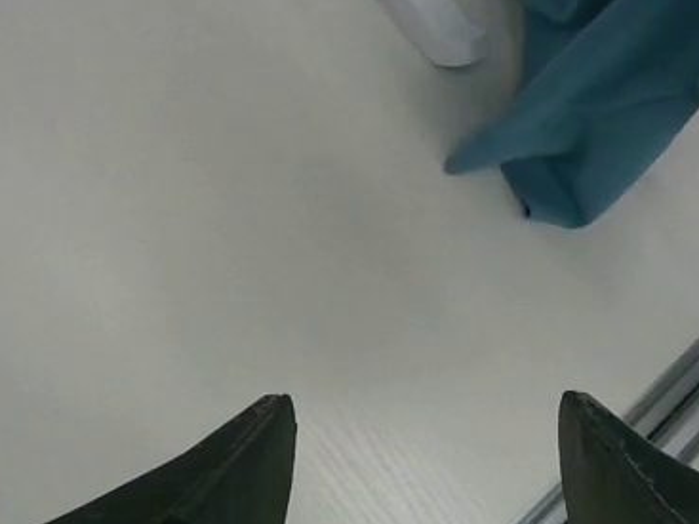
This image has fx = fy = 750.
| far object the point at column 65, row 446 vs the point at column 368, row 359 | The point at column 368, row 359. |
| distance camera to the point at column 440, row 408 | 37.2 centimetres. |
| dist the point at column 326, row 73 to the point at column 446, row 25 | 8.1 centimetres. |
